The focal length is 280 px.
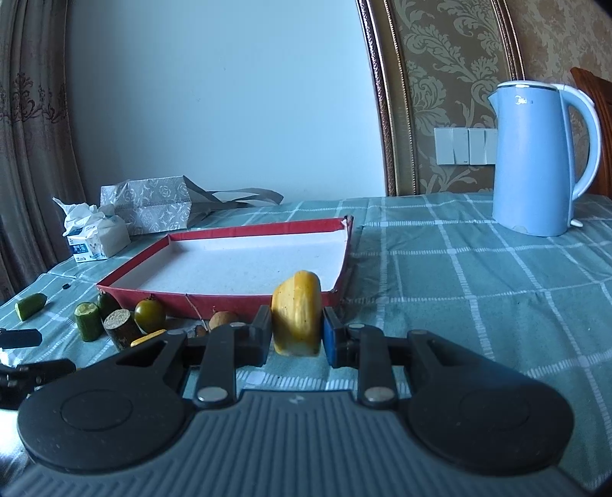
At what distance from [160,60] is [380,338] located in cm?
106.2

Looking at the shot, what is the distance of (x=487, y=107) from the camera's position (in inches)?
20.36

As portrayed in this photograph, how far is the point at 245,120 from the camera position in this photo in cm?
77.3

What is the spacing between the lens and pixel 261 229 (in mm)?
441

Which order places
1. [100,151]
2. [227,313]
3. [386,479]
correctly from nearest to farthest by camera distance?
[386,479] → [227,313] → [100,151]

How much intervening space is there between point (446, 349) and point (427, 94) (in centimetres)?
66.6

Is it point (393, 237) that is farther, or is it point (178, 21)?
point (178, 21)

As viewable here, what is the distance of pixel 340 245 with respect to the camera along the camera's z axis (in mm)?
392

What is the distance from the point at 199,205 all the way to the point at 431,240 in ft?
1.601

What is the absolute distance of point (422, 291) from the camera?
0.877ft

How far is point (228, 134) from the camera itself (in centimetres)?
80.2

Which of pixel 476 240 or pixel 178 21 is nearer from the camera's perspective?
pixel 476 240

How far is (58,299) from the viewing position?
37.0 cm

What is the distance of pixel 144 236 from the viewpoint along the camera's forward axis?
0.618m

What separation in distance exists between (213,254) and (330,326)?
14.21 inches

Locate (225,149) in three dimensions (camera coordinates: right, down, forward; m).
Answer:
(-0.213, -0.288, 0.823)

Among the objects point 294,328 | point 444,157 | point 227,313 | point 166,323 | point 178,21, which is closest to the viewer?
point 294,328

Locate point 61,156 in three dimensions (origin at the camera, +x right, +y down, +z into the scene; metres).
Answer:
(-1.057, -0.393, 0.918)

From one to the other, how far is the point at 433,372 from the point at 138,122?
3.655 ft

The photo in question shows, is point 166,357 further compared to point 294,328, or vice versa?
point 294,328

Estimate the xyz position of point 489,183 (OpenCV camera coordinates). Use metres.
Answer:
(0.486, -0.151, 0.587)

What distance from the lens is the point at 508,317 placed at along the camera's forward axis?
0.196 meters

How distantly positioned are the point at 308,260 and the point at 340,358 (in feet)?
0.910
